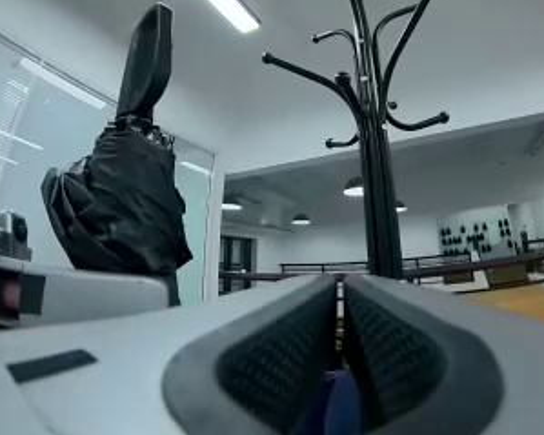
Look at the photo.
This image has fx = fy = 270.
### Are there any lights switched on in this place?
Yes, several ceiling lights are glowing.

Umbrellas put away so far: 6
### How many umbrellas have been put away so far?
So far, 6 umbrellas have been put away.

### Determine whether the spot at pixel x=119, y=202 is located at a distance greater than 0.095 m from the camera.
yes

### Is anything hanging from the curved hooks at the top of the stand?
No, the hooks that can be seen are empty.

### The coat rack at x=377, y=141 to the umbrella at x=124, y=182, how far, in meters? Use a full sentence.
The segment joining the coat rack at x=377, y=141 and the umbrella at x=124, y=182 has a length of 0.37 m.

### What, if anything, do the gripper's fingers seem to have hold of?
Possibly something dark blue between the fingers

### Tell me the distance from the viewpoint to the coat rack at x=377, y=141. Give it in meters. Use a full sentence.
In camera coordinates, the coat rack at x=377, y=141 has a depth of 0.41 m.

